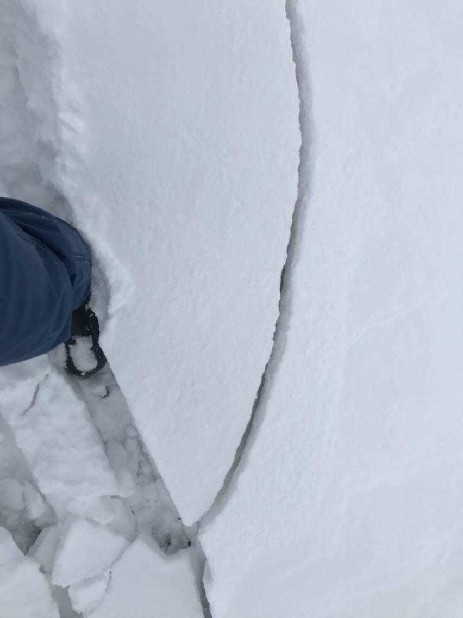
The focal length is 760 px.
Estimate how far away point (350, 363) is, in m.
2.106
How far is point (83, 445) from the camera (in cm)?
212.5
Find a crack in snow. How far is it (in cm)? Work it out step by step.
Location: (284, 281)
Edge pixels: (210, 614), (296, 0)
Apparent span = √((296 − 210)² + (614 − 0)²) = 620 px
True span ≈ 165.0 cm
Depth = focal length × true span / apparent span = 760 × 165.0 / 620 = 202.3 cm
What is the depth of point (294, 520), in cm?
219.8
